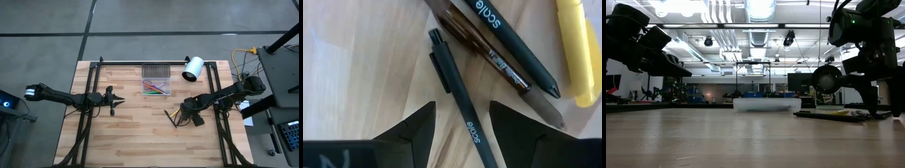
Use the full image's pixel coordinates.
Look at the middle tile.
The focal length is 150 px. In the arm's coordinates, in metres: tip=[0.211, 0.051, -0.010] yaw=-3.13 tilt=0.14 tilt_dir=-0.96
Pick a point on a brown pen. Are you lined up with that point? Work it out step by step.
Brown pen: at (487, 48)
Spot straight below the gripper: (466, 109)
Gap right in the picture ~ 0.011 m
Gap up in the picture ~ 0.043 m
Picture right, in the arm's axes = (cos(yaw), sin(yaw)) = (cos(-3.13), sin(-3.13)) = (-1.000, -0.012)
Picture up, in the arm's axes = (-sin(yaw), cos(yaw)) = (0.012, -1.000)
Move = gap right * picture right + gap up * picture up = 0.011 * (-1.000, -0.012) + 0.043 * (0.012, -1.000) = (-0.010, -0.043) m
Goal = tip + move = (0.211, 0.051) + (-0.010, -0.043) = (0.201, 0.008) m
Distance to move = sqrt((-0.010)**2 + (-0.043)**2) = 0.044 m
Lined up (within 0.02 m)? 0.044 >= 0.02, so no
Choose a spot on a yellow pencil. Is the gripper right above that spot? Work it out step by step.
Yellow pencil: at (576, 52)
Spot straight below the gripper: (466, 109)
Gap right in the picture ~ 0.063 m
Gap up in the picture ~ 0.041 m
Picture right, in the arm's axes = (cos(yaw), sin(yaw)) = (cos(-3.13), sin(-3.13)) = (-1.000, -0.012)
Picture up, in the arm's axes = (-sin(yaw), cos(yaw)) = (0.012, -1.000)
Move = gap right * picture right + gap up * picture up = 0.063 * (-1.000, -0.012) + 0.041 * (0.012, -1.000) = (-0.063, -0.042) m
Goal = tip + move = (0.211, 0.051) + (-0.063, -0.042) = (0.148, 0.009) m
Distance to move = sqrt((-0.063)**2 + (-0.042)**2) = 0.076 m
Lined up (within 0.02 m)? 0.076 >= 0.02, so no
